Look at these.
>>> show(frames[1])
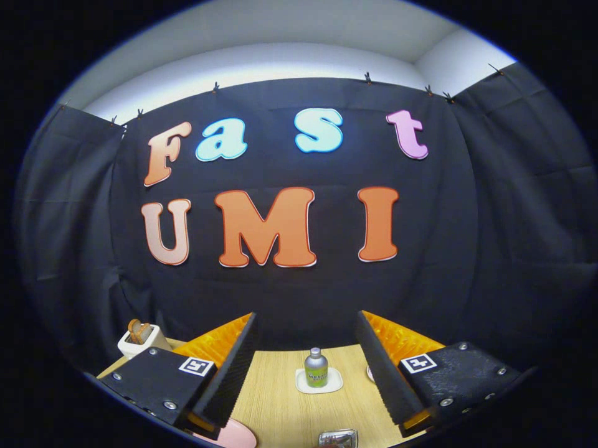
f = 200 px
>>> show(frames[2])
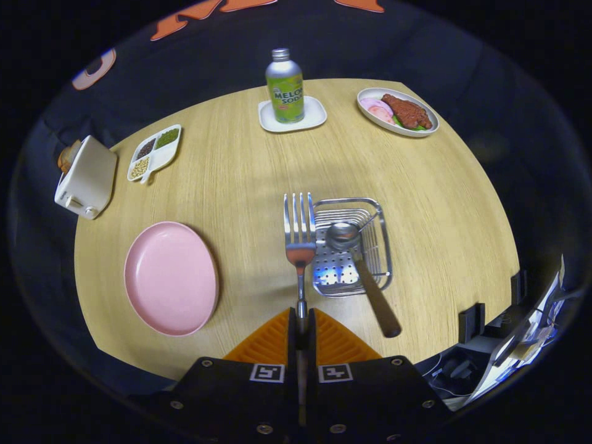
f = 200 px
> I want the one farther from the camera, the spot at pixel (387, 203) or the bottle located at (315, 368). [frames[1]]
the spot at pixel (387, 203)
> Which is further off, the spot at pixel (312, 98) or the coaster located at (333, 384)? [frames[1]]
The spot at pixel (312, 98), I'd say.
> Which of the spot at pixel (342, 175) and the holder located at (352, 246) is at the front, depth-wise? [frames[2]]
The holder located at (352, 246) is in front.
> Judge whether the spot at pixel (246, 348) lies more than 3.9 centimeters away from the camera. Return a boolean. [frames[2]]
True
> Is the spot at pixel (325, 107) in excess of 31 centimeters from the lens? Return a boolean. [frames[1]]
True
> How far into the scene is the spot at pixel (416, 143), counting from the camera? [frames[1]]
Estimated at 71.9 centimeters.
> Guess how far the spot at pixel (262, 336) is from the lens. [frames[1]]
It's about 70.9 centimeters away.
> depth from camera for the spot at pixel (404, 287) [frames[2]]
Depth: 24.9 centimeters.
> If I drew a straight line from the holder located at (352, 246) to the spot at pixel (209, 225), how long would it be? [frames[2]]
Around 22.7 centimeters.
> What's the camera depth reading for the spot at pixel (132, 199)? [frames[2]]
Around 35.3 centimeters.
